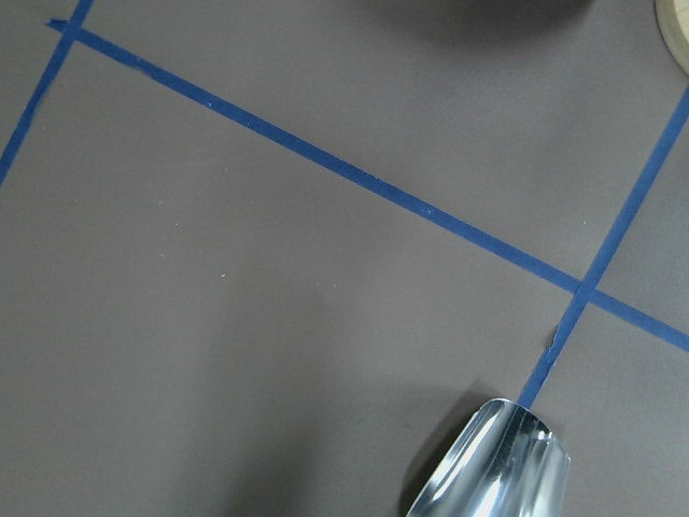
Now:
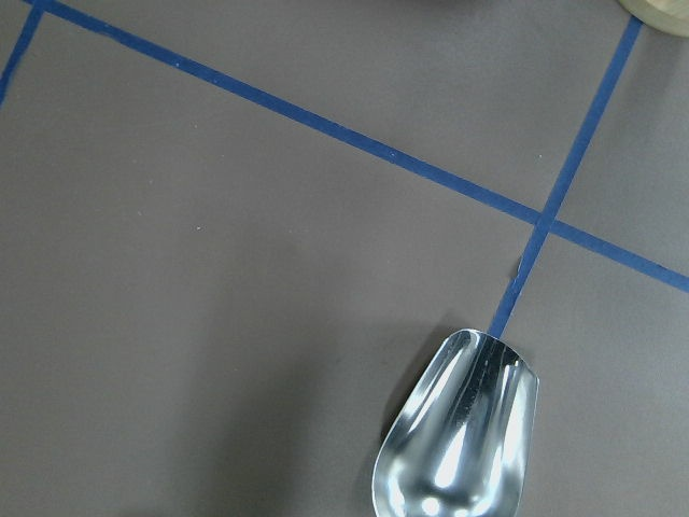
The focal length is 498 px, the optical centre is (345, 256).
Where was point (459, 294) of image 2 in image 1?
[490, 361]
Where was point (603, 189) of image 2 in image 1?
[648, 260]
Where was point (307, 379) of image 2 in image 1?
[327, 439]
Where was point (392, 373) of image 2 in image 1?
[415, 438]
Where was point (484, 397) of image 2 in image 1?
[513, 470]
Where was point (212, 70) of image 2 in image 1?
[246, 112]
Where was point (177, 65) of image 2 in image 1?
[209, 105]
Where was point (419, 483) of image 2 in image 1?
out of view
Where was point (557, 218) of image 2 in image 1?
[598, 288]
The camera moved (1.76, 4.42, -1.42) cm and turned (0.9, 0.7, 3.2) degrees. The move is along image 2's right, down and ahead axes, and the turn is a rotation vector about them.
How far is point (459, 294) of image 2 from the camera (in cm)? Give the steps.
Match in image 1: (490, 361)
Lens distortion: small
With the camera's turn undone = (490, 361) rotated by (-0.9, -0.7, -3.2) degrees = (490, 361)
Shift in y = 361 − 294 = 67 px
Pixels from centre = 361 − 256 = 105 px
Depth = (focal length × move down − pixels from centre × move ahead) ÷ shift = (498 × 4.42 − 105 × (-1.42)) ÷ 67 = (2201.16 − (-149.1)) ÷ 67 = 2350.26 ÷ 67 = 35.1 cm
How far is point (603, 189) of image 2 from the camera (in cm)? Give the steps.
Match in image 1: (648, 260)
Lens distortion: small
With the camera's turn undone = (648, 260) rotated by (-0.9, -0.7, -3.2) degrees = (640, 251)
Shift in y = 251 − 189 = 62 px
Pixels from centre = 251 − 256 = -5 px
Depth = (focal length × move down − pixels from centre × move ahead) ÷ shift = (498 × 4.42 − (-5) × (-1.42)) ÷ 62 = (2201.16 − 7.1) ÷ 62 = 2194.06 ÷ 62 = 35.4 cm
